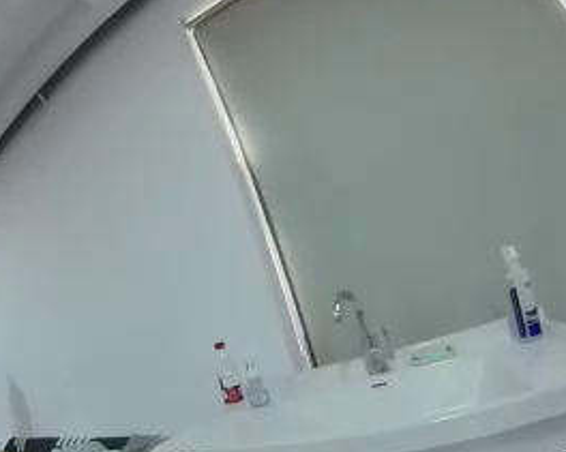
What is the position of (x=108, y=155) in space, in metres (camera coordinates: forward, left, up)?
(1.429, 0.822, 0.374)

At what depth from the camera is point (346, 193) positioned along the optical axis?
1261mm

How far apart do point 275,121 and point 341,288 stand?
72.7cm

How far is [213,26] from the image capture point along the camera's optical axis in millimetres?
1537

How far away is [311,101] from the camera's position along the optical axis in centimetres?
134.6

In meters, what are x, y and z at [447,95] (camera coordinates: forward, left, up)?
(1.204, -0.617, 0.491)

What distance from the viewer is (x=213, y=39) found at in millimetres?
1528

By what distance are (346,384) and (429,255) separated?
54.7 centimetres

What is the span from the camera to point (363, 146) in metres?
1.267

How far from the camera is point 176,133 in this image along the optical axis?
1322 mm

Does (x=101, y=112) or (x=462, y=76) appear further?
(x=101, y=112)

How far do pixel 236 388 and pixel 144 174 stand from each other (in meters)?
0.979

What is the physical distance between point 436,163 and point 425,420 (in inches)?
36.89

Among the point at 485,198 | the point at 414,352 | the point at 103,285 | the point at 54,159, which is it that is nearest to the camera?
the point at 414,352

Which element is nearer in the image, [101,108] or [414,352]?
[414,352]

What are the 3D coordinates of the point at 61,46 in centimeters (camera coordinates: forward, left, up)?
(143.2, 111.9, 104.7)

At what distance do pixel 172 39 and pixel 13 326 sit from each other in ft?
6.360

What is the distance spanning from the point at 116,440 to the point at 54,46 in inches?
82.81

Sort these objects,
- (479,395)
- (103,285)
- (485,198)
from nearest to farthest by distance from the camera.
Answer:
(479,395) → (485,198) → (103,285)

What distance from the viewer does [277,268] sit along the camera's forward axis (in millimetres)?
1250

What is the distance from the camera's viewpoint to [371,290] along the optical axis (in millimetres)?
1186

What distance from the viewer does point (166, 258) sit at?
49.15 inches
